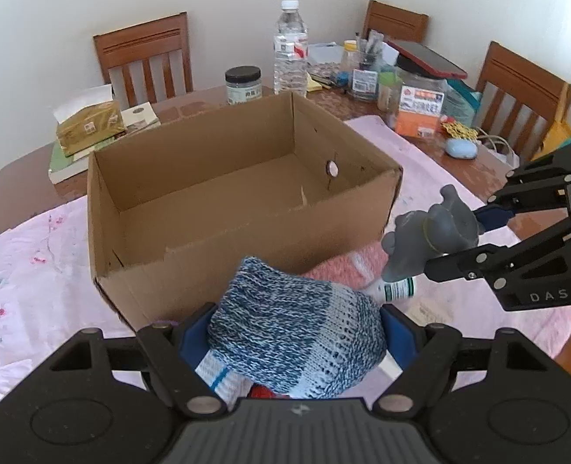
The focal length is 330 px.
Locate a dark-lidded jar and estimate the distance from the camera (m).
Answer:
(243, 85), 0.576 m

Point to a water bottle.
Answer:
(291, 50)

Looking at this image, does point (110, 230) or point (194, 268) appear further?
point (110, 230)

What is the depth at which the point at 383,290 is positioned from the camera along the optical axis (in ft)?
0.980

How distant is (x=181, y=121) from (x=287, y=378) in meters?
0.349

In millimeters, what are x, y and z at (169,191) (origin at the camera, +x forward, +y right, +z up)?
(434, -161, 56)

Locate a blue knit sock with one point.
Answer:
[295,331]

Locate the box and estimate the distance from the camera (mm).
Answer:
(234,243), 248 mm

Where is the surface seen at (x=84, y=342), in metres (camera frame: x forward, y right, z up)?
(0.080, -0.060, -0.033)

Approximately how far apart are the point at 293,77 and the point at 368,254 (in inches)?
17.29

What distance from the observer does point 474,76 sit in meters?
0.997

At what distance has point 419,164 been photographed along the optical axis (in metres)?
0.473

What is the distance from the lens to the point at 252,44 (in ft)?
4.224

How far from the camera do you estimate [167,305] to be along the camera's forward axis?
0.264 m

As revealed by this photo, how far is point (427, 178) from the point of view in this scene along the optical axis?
45.1 cm

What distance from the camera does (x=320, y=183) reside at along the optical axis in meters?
0.446

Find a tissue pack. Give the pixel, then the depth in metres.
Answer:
[89,128], 0.489 metres

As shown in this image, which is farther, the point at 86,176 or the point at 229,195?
the point at 86,176

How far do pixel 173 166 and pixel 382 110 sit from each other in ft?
1.434

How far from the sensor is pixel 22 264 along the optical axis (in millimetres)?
345

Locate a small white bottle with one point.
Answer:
[395, 289]

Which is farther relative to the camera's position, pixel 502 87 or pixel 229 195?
pixel 502 87

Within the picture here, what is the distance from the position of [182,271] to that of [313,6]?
150.9cm
